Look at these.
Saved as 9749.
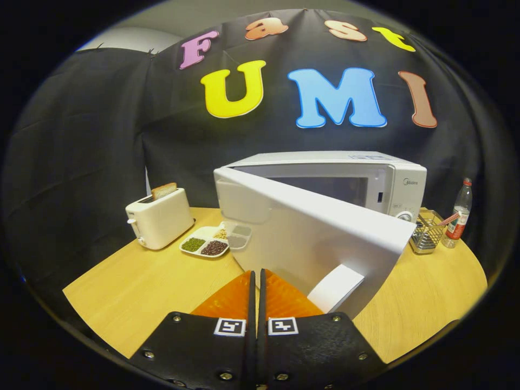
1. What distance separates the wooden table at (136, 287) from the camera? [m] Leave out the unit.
0.303
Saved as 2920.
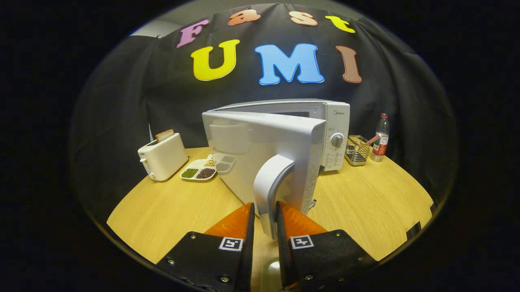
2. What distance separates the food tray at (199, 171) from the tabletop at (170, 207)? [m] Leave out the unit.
0.220
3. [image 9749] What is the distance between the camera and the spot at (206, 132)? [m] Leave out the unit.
0.720
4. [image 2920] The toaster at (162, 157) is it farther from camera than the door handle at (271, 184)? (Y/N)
Y
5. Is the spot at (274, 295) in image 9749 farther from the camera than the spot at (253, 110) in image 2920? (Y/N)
N
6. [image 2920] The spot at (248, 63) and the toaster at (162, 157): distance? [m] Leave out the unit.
0.676
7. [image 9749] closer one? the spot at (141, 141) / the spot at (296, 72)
spot at (296, 72)
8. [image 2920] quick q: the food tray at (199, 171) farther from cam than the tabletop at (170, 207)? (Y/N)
Y
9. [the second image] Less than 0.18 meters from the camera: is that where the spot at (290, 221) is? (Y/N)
Y
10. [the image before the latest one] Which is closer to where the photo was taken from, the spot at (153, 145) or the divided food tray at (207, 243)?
divided food tray at (207, 243)
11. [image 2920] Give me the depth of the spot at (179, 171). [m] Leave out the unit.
0.515
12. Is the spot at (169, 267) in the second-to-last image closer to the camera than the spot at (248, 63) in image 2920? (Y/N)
Y
